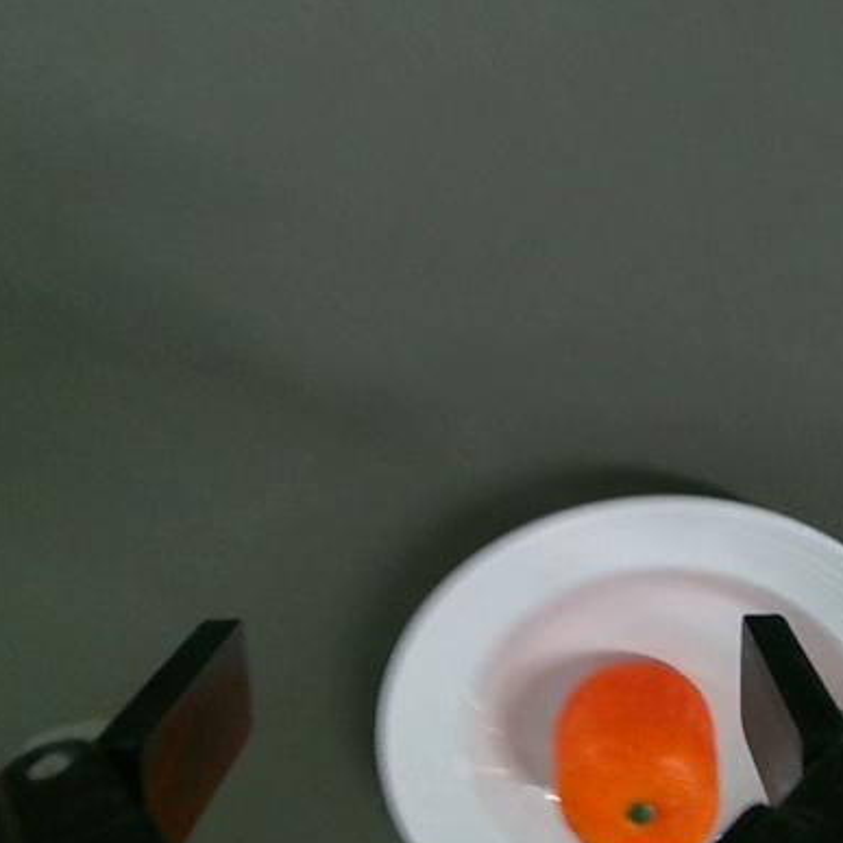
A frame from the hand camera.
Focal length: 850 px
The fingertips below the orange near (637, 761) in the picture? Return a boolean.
false
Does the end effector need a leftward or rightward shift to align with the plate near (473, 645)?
left
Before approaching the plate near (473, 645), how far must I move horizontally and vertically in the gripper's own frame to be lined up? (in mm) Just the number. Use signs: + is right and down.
[-18, 58]
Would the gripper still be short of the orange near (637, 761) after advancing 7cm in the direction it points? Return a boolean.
true
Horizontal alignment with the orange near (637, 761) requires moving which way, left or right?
right
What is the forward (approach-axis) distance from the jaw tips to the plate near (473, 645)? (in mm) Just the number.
141
